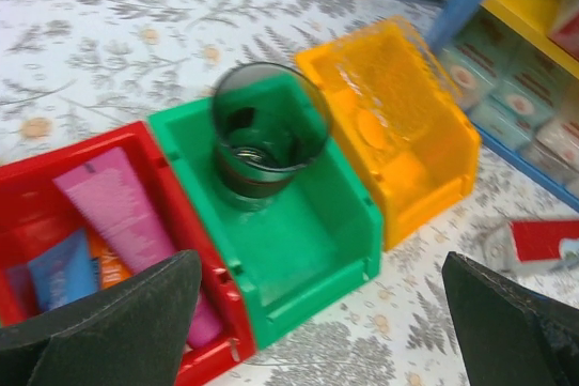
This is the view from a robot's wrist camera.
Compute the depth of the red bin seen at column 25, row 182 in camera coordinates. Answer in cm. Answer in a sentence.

From the lens, the red bin seen at column 25, row 182 is about 25.9 cm away.

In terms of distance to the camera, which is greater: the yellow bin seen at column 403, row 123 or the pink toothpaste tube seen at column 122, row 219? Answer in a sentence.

Between the yellow bin seen at column 403, row 123 and the pink toothpaste tube seen at column 122, row 219, the greater distance from the camera belongs to the yellow bin.

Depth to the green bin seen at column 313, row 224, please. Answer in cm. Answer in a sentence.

In camera coordinates, the green bin seen at column 313, row 224 has a depth of 38.2 cm.

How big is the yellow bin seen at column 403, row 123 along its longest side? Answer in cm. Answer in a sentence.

Measured along its longest side, the yellow bin seen at column 403, row 123 is about 18.1 cm.

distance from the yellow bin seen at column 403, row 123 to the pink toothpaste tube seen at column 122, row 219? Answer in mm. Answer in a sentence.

The 3D distance between the yellow bin seen at column 403, row 123 and the pink toothpaste tube seen at column 122, row 219 comes to 276 mm.

